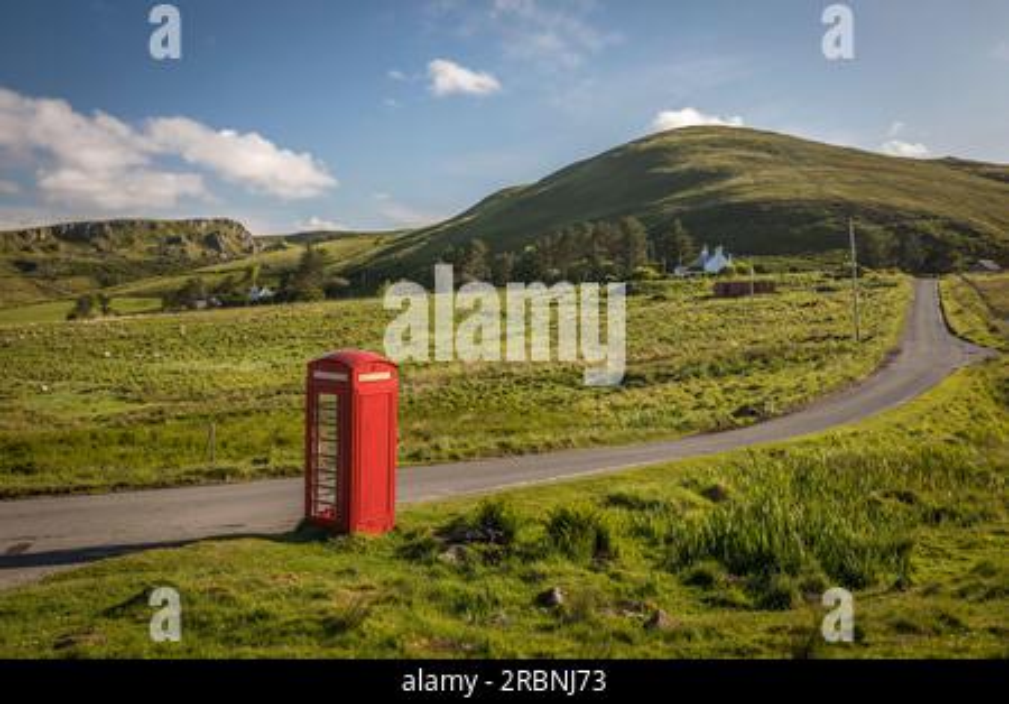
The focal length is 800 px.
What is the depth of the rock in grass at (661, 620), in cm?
878.9
